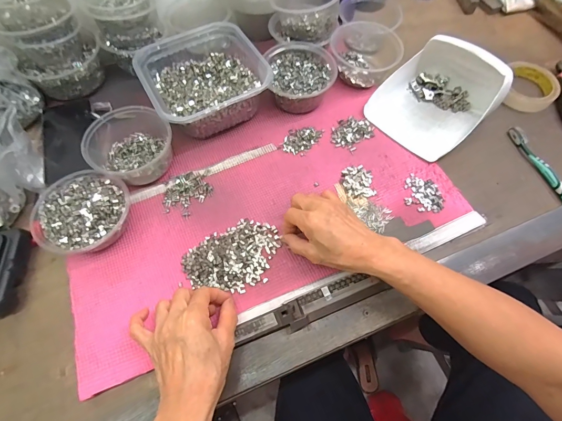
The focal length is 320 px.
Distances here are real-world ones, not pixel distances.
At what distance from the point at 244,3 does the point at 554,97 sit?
0.55m

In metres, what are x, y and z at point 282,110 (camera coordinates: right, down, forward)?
(0.004, -0.164, 0.522)

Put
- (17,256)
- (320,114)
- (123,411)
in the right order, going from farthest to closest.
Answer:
1. (320,114)
2. (17,256)
3. (123,411)

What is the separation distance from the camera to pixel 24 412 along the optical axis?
0.35 metres

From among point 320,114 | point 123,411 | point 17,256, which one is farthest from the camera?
point 320,114

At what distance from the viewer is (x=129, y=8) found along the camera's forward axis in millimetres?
507

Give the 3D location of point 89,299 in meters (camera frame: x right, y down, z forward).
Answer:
(-0.232, 0.108, 0.395)

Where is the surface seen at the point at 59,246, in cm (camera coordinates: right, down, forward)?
(-26.5, 4.3, 39.0)

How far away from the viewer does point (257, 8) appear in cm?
56.1

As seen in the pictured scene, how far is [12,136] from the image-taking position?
42.1 cm

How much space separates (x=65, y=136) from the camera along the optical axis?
0.60 m

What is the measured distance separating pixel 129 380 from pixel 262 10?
0.59 meters

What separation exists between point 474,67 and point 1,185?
71.4 centimetres

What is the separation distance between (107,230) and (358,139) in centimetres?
37.3

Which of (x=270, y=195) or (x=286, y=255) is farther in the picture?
(x=270, y=195)

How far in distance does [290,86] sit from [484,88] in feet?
1.01

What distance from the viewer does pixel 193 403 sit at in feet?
0.92

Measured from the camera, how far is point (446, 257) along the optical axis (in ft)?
1.34

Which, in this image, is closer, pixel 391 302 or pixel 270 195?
pixel 391 302

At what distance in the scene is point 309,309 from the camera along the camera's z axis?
37.4cm

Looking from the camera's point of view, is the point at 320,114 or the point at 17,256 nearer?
the point at 17,256

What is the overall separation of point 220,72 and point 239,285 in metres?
0.36

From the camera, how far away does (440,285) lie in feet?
1.04
